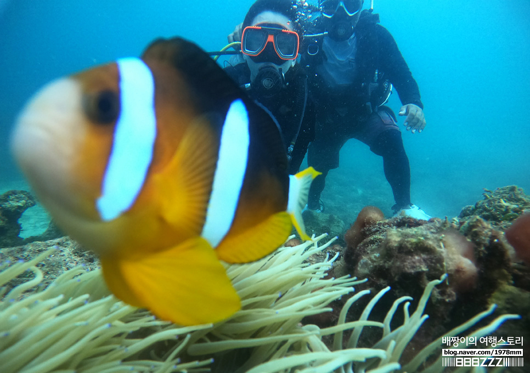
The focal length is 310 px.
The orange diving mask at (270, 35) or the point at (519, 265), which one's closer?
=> The point at (519, 265)
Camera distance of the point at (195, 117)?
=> 209 mm
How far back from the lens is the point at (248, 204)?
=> 232 mm
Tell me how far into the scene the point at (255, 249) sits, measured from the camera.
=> 238 mm
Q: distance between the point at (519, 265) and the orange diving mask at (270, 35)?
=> 785 mm
